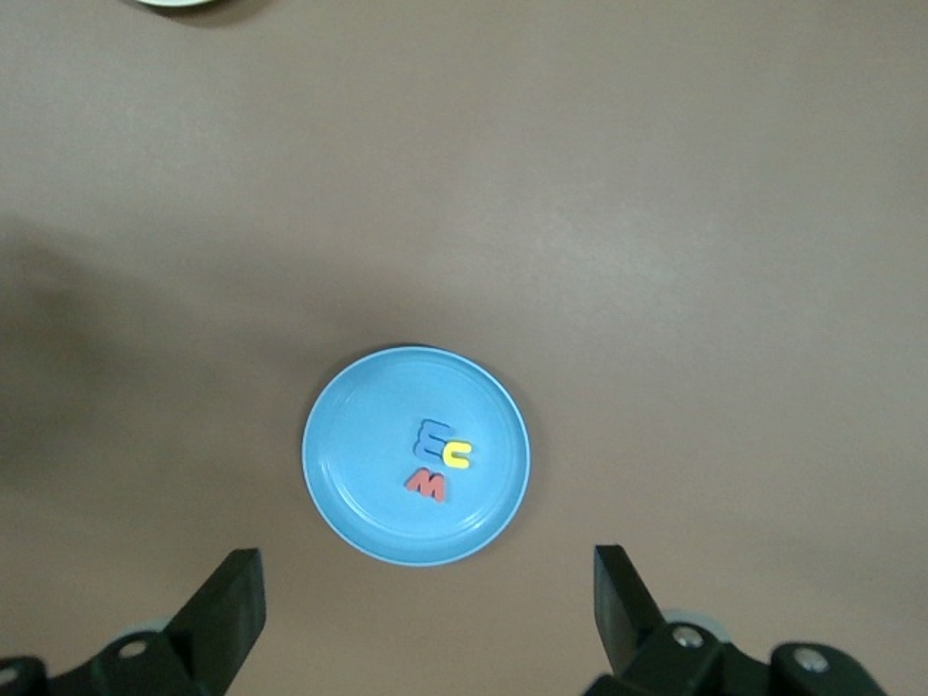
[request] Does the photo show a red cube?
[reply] No
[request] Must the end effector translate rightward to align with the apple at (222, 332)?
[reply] I can't answer that: there isn't an apple in the photo.
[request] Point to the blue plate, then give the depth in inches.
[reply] (355, 464), 20 inches
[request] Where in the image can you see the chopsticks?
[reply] I don't see the chopsticks anywhere in the frame.
